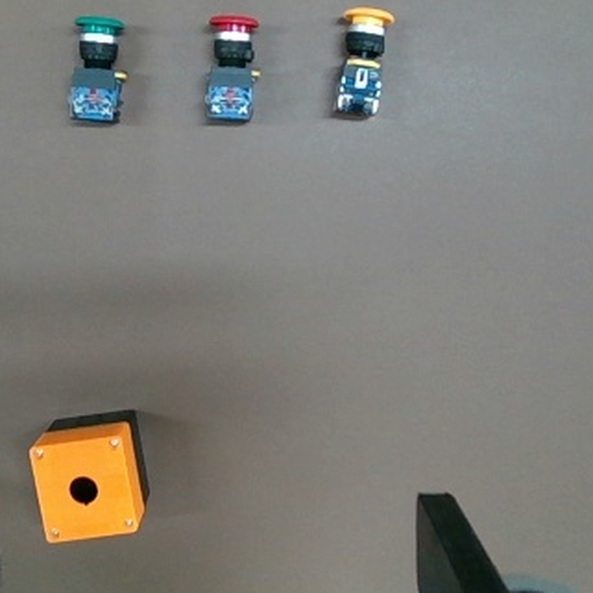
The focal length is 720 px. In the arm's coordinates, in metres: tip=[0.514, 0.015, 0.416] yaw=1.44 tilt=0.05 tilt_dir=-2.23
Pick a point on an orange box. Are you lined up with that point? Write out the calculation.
Orange box: at (87, 459)
Spot straight below the gripper: (258, 274)
Error right in the picture ≈ -0.130 m
Error up in the picture ≈ -0.132 m
Picture right, in the arm's axes = (cos(yaw), sin(yaw)) = (cos(1.44), sin(1.44)) = (0.130, 0.991)
Picture up, in the arm's axes = (-sin(yaw), cos(yaw)) = (-0.991, 0.130)
Move = error right × picture right + error up × picture up = -0.130 × (0.130, 0.991) + (-0.132) × (-0.991, 0.130) = (0.114, -0.146) m
New position = tip + move = (0.514, 0.015) + (0.114, -0.146) = (0.628, -0.131) m
Length of the move = √(0.114² + (-0.146)²) = 0.185 m
Lined up (within 0.02 m)? 0.185 ≥ 0.02, so no
